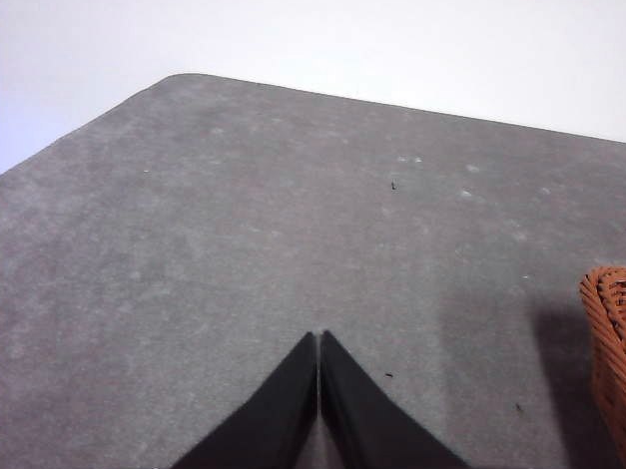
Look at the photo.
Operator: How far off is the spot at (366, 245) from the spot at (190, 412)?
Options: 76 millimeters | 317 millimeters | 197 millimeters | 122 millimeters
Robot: 197 millimeters
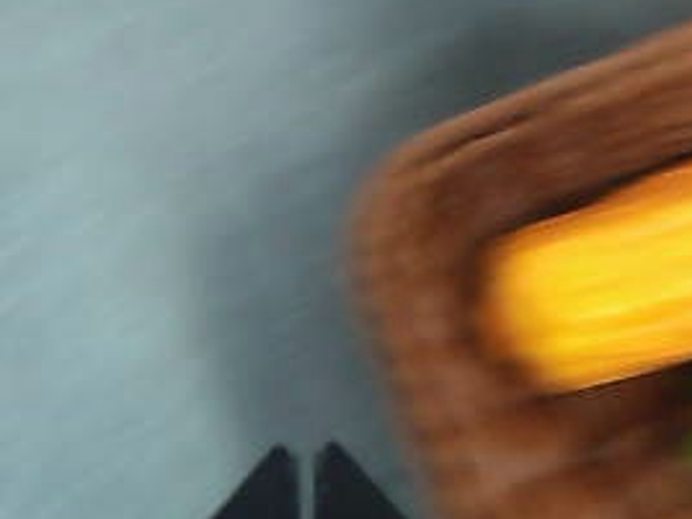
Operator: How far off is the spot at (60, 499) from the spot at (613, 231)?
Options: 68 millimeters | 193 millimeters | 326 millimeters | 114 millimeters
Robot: 193 millimeters
